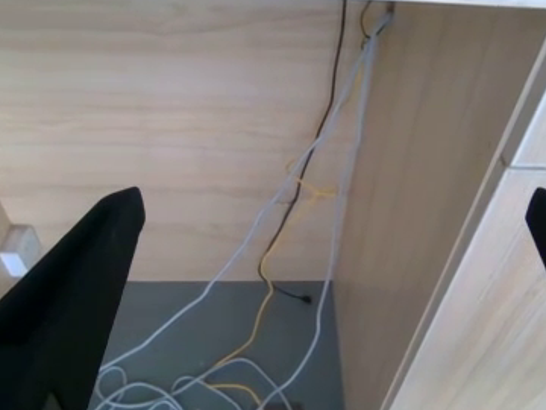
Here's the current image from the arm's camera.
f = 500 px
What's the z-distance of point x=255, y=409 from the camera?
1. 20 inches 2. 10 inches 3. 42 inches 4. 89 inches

3

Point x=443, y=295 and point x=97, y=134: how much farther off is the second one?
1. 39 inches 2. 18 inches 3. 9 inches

2

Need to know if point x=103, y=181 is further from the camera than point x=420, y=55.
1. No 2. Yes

2

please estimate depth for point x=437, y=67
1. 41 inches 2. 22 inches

2

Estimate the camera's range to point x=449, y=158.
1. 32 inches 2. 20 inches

2

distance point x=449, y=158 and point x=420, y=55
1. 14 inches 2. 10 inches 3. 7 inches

3

